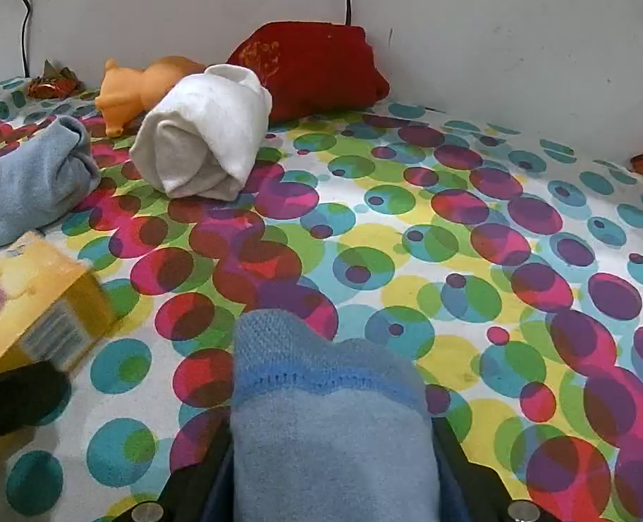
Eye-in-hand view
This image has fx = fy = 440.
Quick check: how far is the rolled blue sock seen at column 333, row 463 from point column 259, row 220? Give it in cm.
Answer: Approx. 13.7 centimeters.
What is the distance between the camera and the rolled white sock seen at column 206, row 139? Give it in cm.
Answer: Approx. 18.2 centimeters.
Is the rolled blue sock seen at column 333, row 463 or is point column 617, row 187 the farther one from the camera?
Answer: Point column 617, row 187.
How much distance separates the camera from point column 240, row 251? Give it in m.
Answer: Approx. 0.183 meters.
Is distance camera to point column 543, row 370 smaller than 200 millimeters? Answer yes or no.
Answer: Yes.
